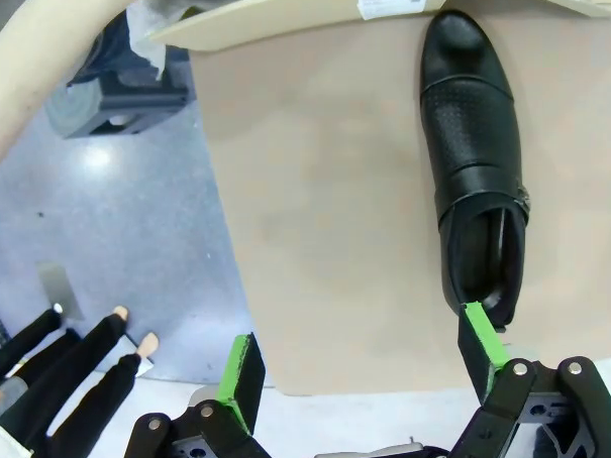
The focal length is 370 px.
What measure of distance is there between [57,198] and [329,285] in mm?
1758

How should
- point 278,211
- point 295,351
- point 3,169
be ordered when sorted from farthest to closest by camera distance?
point 3,169
point 295,351
point 278,211

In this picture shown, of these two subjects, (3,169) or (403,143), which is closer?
(403,143)

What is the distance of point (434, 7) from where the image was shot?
0.251 metres

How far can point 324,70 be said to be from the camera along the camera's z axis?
0.316m

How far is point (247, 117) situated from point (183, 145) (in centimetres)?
109.9

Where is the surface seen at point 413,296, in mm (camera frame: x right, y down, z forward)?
(116, 71, 377)

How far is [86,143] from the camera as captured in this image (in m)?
1.425

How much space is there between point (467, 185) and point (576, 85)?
0.619ft

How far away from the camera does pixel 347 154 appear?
0.340 m

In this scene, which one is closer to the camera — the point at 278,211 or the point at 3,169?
the point at 278,211

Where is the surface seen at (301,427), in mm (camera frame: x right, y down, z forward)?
(-20, 1030, 1717)

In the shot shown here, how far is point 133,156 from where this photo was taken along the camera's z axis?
139.7cm

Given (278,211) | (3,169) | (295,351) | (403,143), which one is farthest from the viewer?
(3,169)

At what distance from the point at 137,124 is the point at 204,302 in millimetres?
819

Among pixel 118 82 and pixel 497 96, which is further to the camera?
pixel 118 82

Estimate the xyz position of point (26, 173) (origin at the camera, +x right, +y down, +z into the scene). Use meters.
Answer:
(-1.501, -0.310, 1.558)

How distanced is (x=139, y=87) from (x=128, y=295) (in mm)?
1080

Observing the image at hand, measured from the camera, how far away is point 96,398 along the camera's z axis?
1.324 m

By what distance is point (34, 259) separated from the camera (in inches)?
69.73

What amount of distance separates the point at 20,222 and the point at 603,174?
243.1 centimetres

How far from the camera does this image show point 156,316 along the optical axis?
5.544 ft

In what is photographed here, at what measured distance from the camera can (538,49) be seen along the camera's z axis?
0.882ft
